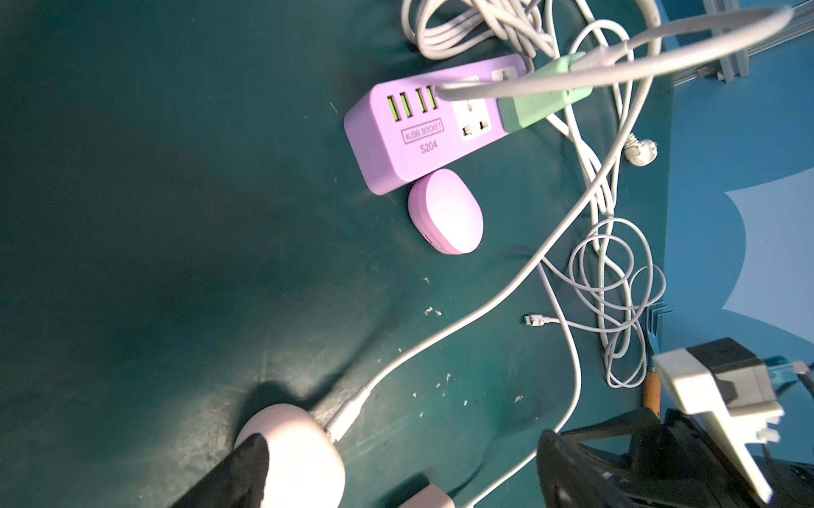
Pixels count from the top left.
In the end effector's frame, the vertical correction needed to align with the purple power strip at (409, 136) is 8.1 cm up.
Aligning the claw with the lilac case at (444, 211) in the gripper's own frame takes 2.8 cm right and 4.0 cm up.
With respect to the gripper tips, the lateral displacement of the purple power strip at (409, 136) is 0.5 cm right.
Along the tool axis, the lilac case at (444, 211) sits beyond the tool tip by 11.9 cm.
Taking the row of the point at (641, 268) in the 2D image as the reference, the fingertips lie below it.
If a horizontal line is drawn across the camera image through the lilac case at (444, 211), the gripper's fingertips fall below it.
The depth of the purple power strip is 15.7 cm.
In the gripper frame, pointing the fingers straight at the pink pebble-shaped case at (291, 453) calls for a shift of 5.0 cm left and 3.7 cm down.
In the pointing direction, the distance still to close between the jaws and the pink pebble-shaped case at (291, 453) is 1.9 cm.
